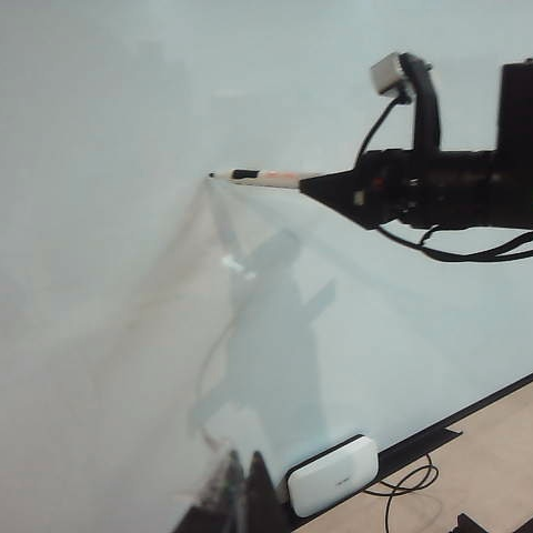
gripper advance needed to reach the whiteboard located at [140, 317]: 34.6 cm
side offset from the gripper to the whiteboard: Left 14.4 cm
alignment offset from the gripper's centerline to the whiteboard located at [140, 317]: Left 14.4 cm / down 20.5 cm
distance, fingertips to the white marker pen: 38.5 cm
